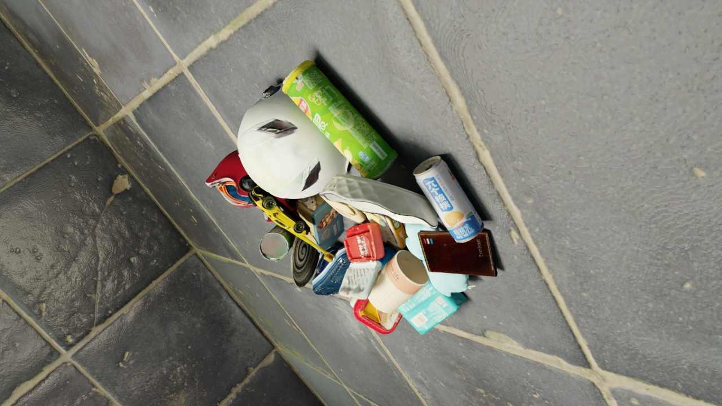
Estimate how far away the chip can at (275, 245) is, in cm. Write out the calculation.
Edges: (285, 229), (266, 258)
Real size across the line of sight ≈ 8.9 cm
Size in the image = √((285 - 266)² + (258 - 229)²) = 35 px
Focal length ≈ 520 px
Depth = focal length × real size / size in the image = 520 × 8.9 / 35 = 132.2 cm
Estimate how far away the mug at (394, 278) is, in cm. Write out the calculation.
Edges: (373, 306), (419, 260)
Real size across the line of sight ≈ 13.1 cm
Size in the image = √((419 - 373)² + (306 - 260)²) = 65 px
Depth = focal length × real size / size in the image = 520 × 13.1 / 65 = 104.8 cm
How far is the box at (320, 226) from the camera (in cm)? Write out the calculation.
Edges: (297, 199), (329, 248)
Real size across the line of sight ≈ 13.4 cm
Size in the image = √((329 - 297)² + (248 - 199)²) = 59 px
Depth = focal length × real size / size in the image = 520 × 13.4 / 59 = 118.1 cm
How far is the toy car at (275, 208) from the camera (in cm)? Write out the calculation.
Edges: (250, 191), (306, 234)
Real size across the line of sight ≈ 14.7 cm
Size in the image = √((306 - 250)² + (234 - 191)²) = 71 px
Depth = focal length × real size / size in the image = 520 × 14.7 / 71 = 107.7 cm
